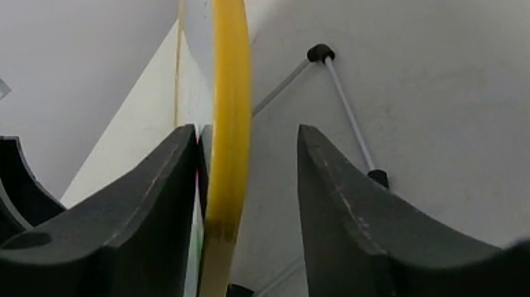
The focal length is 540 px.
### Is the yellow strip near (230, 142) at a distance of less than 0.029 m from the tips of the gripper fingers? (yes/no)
No.

